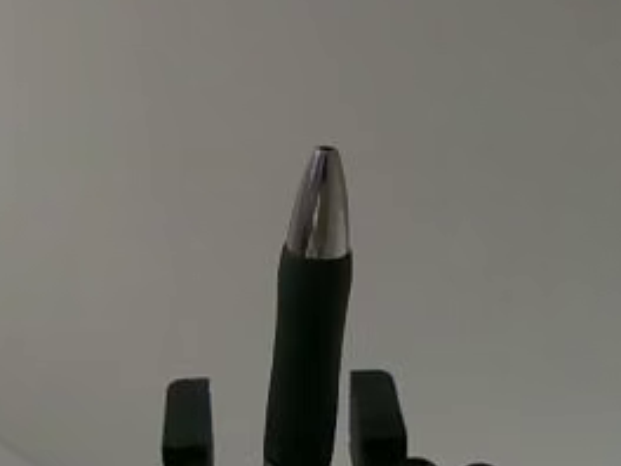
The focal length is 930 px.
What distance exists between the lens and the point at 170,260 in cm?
44.5

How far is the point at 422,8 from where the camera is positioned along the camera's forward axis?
271 mm

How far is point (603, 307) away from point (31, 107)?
243 millimetres

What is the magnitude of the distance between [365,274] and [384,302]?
0.019 meters

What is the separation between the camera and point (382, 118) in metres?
0.313

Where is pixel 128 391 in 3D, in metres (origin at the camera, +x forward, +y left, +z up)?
(0.611, 0.119, -0.102)

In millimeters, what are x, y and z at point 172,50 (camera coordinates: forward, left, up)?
(325, 49, 65)

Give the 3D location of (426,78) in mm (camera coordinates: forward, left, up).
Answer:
(292, -37, 49)

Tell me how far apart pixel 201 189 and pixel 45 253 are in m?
0.148

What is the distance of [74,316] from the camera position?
54.8 cm

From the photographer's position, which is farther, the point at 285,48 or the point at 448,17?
the point at 285,48

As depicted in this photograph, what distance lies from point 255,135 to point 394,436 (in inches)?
8.09

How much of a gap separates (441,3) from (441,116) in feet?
0.152

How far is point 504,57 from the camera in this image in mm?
274

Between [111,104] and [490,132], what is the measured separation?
152 mm

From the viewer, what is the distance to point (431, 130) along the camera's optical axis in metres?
0.309

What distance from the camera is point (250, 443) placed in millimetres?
595

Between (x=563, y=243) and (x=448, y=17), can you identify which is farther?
(x=563, y=243)

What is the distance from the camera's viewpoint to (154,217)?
421 millimetres

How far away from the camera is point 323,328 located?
0.149 meters

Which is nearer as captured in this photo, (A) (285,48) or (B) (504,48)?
(B) (504,48)
